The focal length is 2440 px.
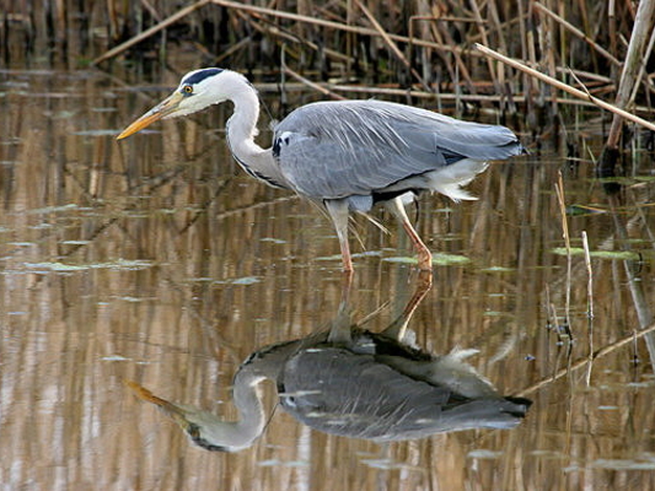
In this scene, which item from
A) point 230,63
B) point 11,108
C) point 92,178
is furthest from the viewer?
point 230,63

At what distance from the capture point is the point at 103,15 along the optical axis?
109 feet

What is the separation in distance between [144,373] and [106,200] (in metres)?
6.04

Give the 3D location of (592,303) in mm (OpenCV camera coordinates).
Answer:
(1135, 250, 10443)

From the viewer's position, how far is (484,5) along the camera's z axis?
19920 millimetres

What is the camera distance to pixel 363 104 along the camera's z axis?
12093mm

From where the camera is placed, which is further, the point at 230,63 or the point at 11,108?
the point at 230,63

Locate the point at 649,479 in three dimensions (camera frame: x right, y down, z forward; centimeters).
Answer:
(91, 66, 692)

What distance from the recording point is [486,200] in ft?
49.3

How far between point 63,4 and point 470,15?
8654 mm

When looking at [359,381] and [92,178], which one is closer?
[359,381]

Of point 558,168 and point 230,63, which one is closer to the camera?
point 558,168

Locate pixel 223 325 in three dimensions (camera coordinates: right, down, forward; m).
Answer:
(-0.43, 0.33, 10.01)

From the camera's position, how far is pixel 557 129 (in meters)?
18.0

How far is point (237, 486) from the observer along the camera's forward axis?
7.06 metres

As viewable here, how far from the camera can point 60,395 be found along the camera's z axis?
8447 mm

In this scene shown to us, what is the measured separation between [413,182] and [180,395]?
344cm

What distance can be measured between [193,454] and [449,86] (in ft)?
43.2

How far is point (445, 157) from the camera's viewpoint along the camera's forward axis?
1132cm

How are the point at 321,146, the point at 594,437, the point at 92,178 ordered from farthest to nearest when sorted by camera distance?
the point at 92,178 > the point at 321,146 > the point at 594,437

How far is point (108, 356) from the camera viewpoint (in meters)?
9.27

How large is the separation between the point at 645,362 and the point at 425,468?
1.92 metres

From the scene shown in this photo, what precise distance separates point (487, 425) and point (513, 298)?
118 inches
